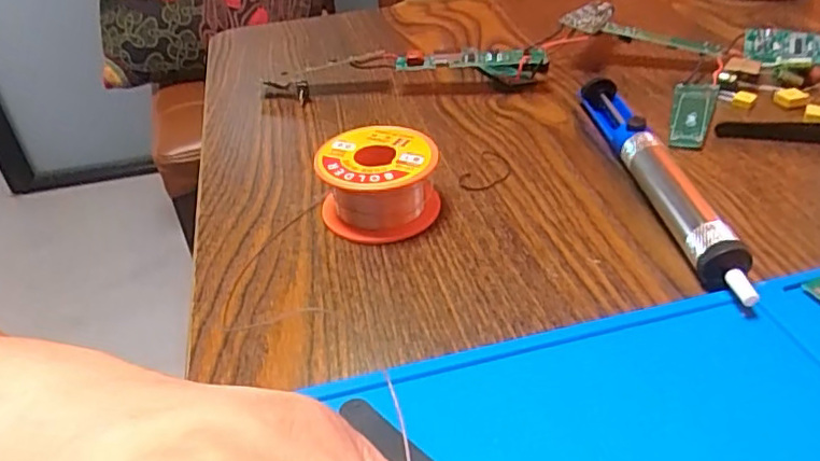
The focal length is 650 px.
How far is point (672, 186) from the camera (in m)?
0.285
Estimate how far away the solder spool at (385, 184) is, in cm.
29.1
